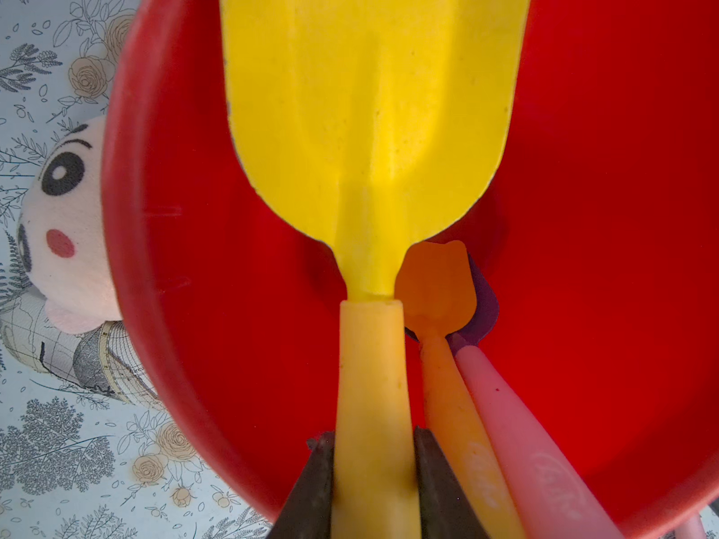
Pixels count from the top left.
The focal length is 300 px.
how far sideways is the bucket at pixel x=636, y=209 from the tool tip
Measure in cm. right by 12.0
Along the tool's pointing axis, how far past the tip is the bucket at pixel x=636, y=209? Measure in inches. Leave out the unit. 2.8
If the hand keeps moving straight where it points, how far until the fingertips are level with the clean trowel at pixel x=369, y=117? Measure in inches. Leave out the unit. 1.6
